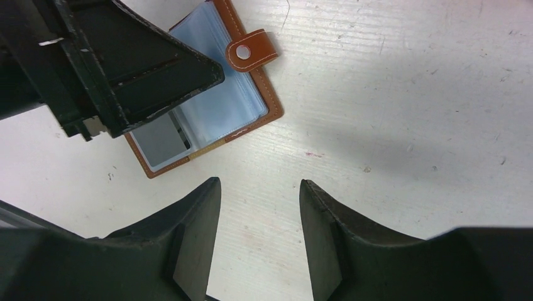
Camera distance of the card holder at x=237, y=106, in centimetres? Answer: 21.4 centimetres.
What's the sideways correction so the jaws line up with the card holder at x=237, y=106, in centimetres? Answer: Left by 1.8 centimetres.
